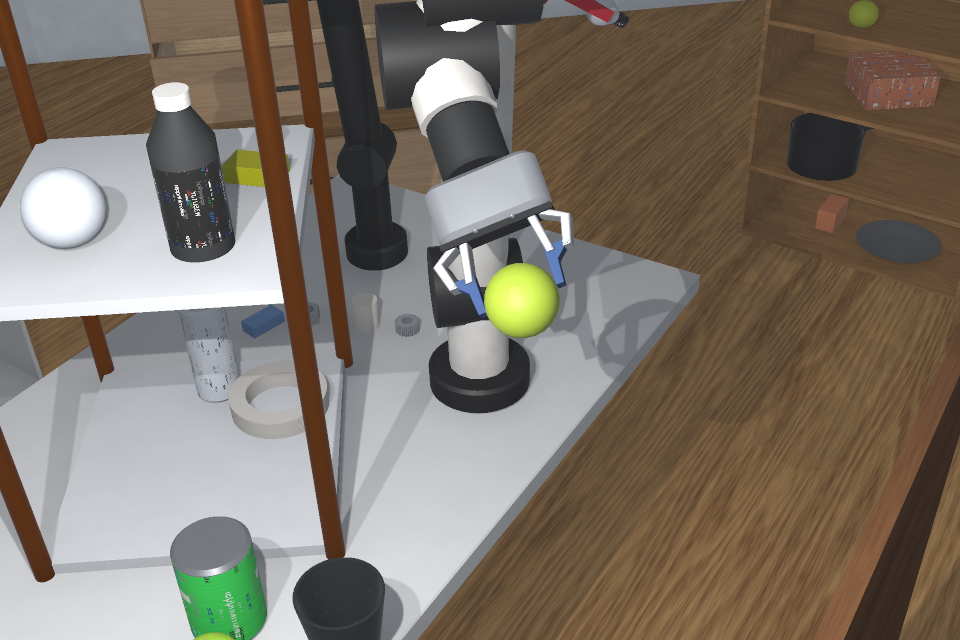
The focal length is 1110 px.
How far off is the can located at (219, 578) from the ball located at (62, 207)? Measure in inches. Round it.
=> The distance separating the ball located at (62, 207) and the can located at (219, 578) is roughly 14 inches.
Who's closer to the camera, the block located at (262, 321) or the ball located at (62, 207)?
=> Between the block located at (262, 321) and the ball located at (62, 207), the one that comes first in depth is the ball.
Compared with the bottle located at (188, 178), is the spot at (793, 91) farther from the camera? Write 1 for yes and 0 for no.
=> 1
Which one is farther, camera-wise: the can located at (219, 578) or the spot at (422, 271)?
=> In terms of distance to the camera, between the can located at (219, 578) and the spot at (422, 271) the larger belongs to the spot at (422, 271).
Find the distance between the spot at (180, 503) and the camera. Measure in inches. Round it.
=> The depth of the spot at (180, 503) is 47 inches.
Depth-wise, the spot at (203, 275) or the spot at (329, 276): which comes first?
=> Checking the spot at (203, 275) against the spot at (329, 276), the one with less depth is the spot at (203, 275).
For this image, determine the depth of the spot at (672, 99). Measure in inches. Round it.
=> The depth of the spot at (672, 99) is 134 inches.
